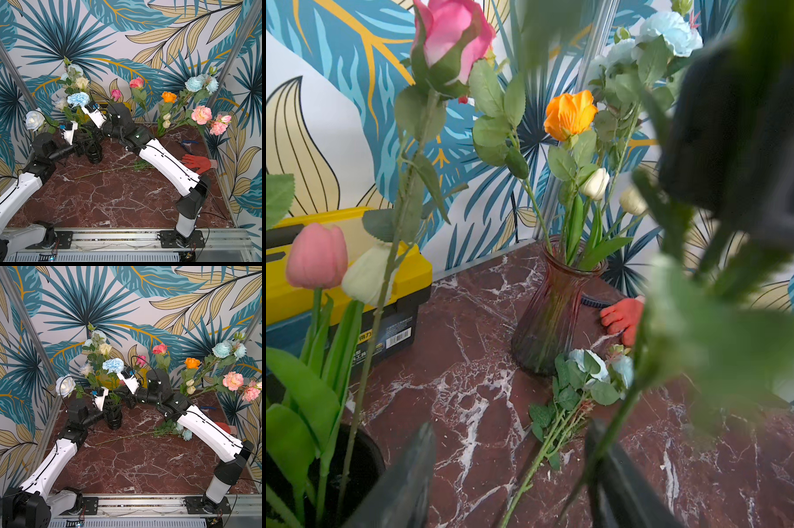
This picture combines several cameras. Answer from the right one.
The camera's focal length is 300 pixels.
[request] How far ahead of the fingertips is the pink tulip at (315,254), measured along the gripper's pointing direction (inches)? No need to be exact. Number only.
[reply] 5
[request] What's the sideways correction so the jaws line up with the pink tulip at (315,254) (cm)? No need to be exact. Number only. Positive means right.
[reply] -14
